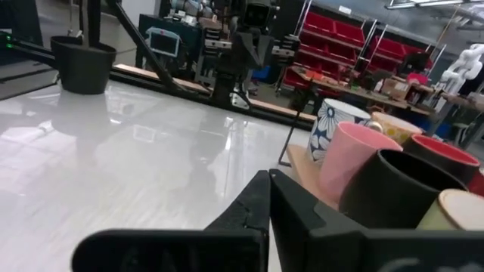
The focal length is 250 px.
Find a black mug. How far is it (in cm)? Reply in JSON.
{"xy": [395, 186], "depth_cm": 21.2}
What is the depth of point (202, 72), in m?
2.859
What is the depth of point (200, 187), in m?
0.364
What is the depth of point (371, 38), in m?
3.671
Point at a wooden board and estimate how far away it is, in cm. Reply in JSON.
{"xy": [305, 167], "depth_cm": 40.8}
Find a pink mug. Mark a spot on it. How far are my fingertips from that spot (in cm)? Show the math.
Where the fingertips would meet: at (267, 179), depth: about 10.9 cm
Pink mug: at (357, 142), depth: about 30.0 cm
Forward = object depth - fingertip depth = 30.0 - 10.9 = 19.1 cm
Right of the fingertips: about 12.9 cm
Down from the fingertips: about -1.3 cm
Distance = sqrt(forward^2 + right^2 + down^2) = sqrt(19.1^2 + 12.9^2 + (-1.3)^2) = 23.1 cm
